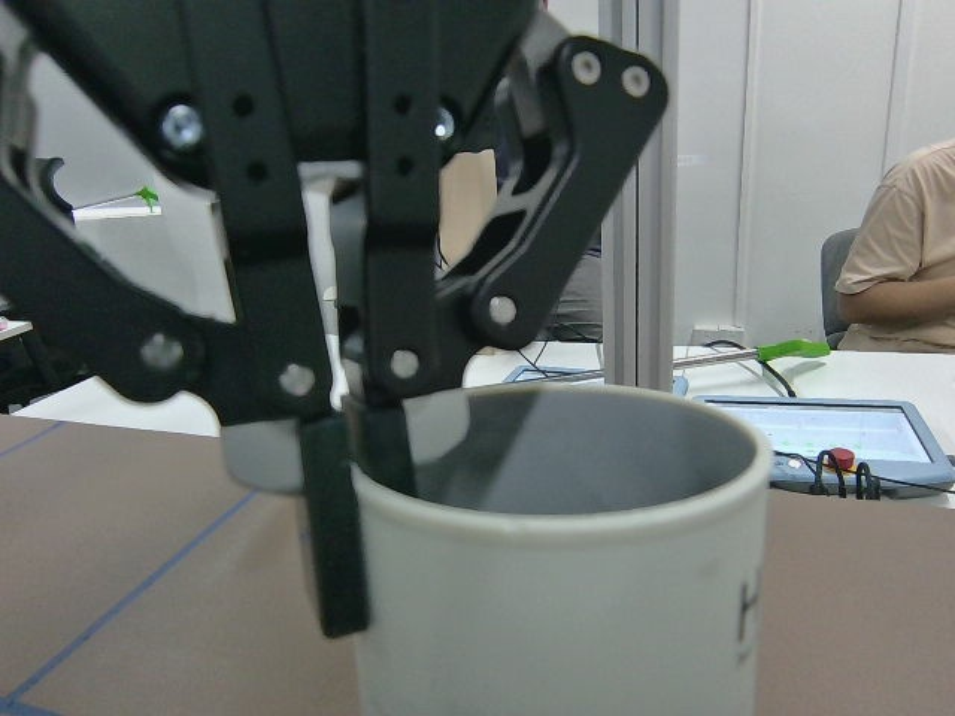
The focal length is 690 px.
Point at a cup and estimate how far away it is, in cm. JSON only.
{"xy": [569, 566], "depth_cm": 9.5}
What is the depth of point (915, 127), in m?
2.134
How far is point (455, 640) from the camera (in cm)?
10.4
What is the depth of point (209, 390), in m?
0.116
